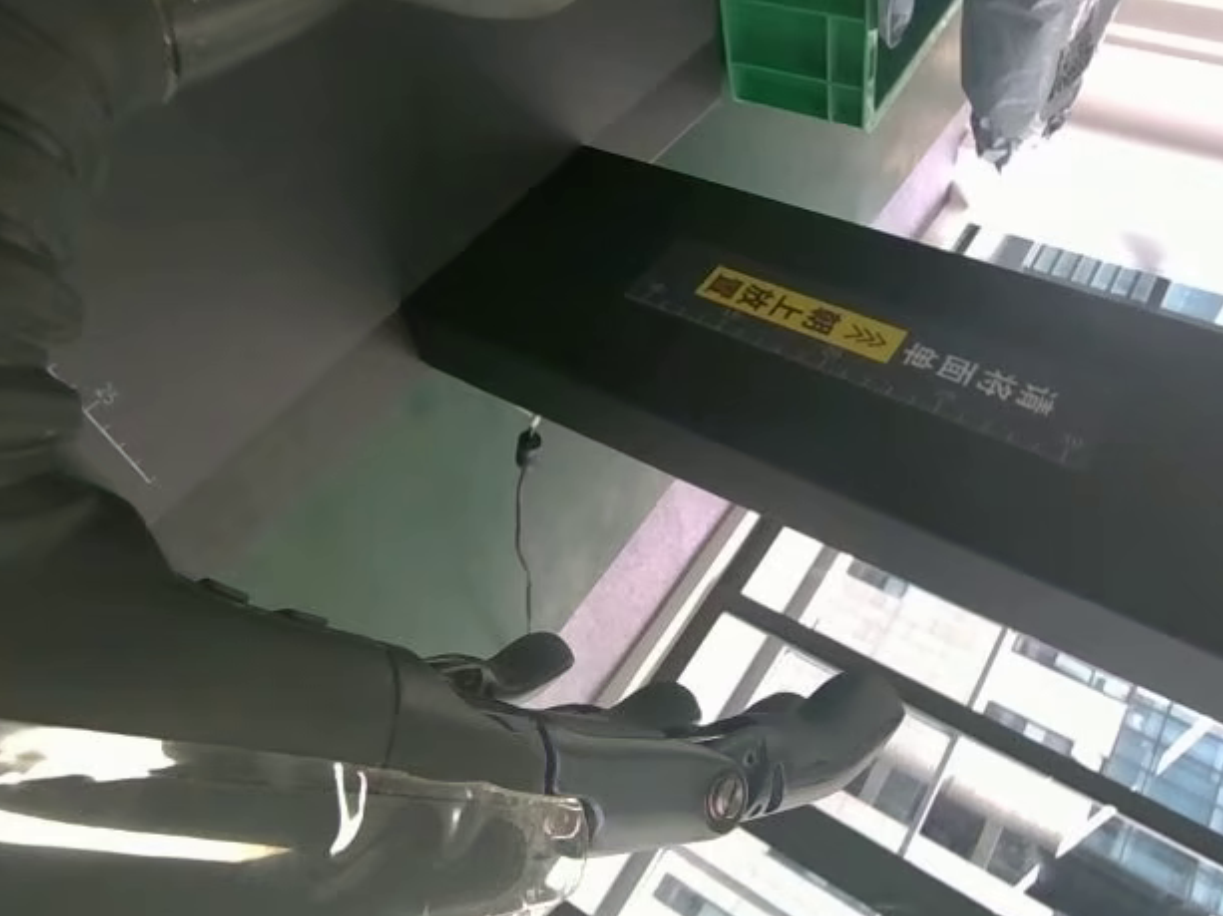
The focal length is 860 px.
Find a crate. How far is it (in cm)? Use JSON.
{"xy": [811, 60], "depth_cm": 49.1}
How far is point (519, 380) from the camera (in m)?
0.342
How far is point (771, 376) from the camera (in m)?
0.308
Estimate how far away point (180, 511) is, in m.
0.305
